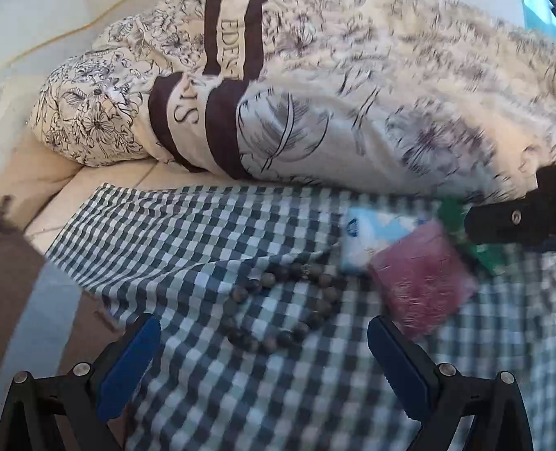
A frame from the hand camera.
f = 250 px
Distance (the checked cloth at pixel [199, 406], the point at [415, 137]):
27.0cm
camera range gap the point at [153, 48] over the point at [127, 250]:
18.5cm
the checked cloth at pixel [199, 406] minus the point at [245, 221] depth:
-10.6cm
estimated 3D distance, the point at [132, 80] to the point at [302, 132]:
26.8cm
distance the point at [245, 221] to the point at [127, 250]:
13.1cm
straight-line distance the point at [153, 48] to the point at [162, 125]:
35.2cm
